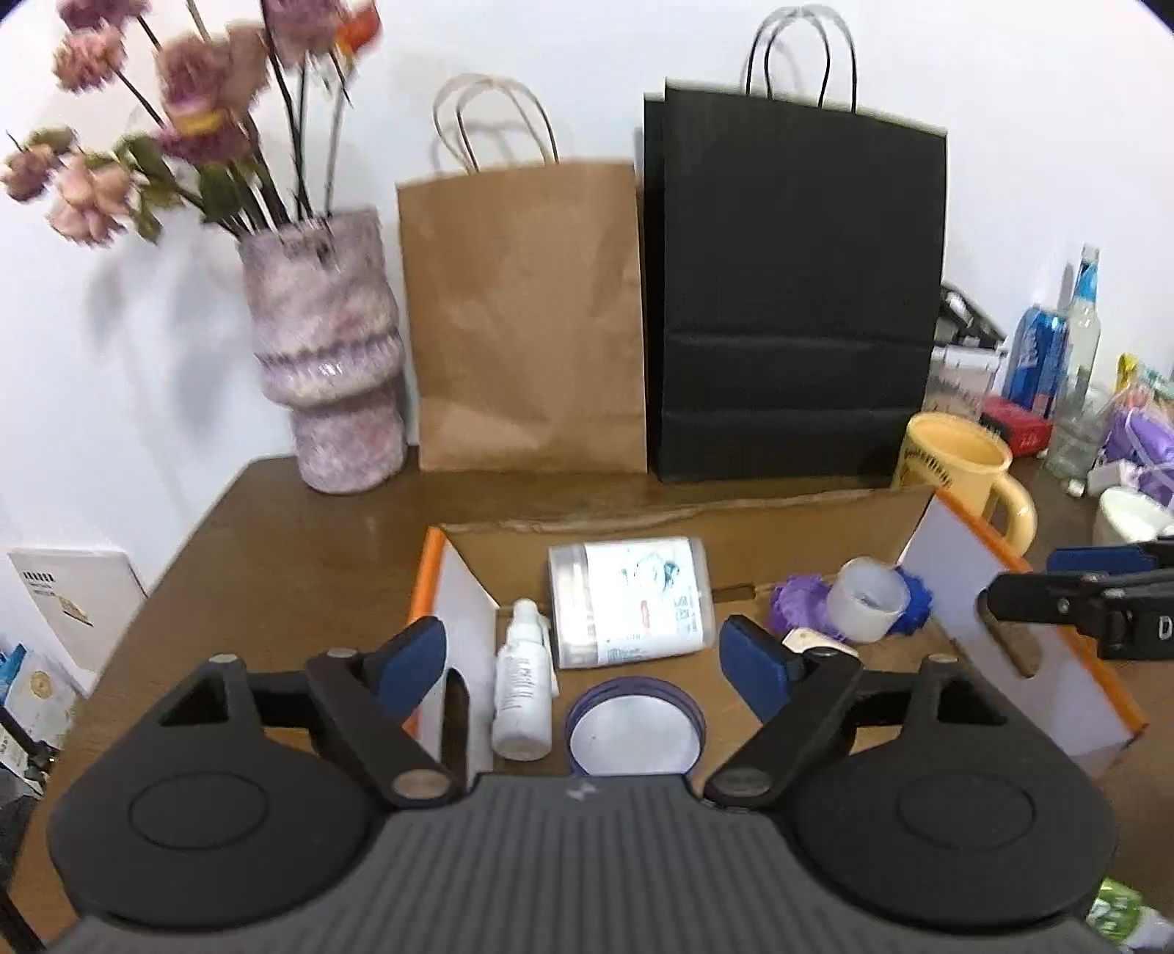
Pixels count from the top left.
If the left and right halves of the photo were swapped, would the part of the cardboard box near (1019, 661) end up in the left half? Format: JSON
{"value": "yes"}
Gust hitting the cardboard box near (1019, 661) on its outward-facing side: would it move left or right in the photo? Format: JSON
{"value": "left"}
